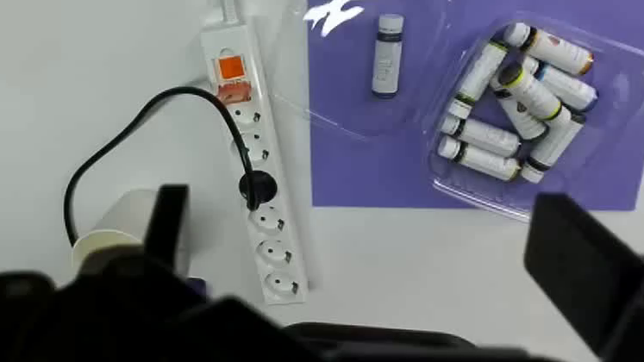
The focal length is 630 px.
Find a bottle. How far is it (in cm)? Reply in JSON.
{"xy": [545, 46], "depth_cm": 57.0}
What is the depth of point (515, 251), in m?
0.693
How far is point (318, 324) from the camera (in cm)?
77.1
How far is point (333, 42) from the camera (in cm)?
61.7
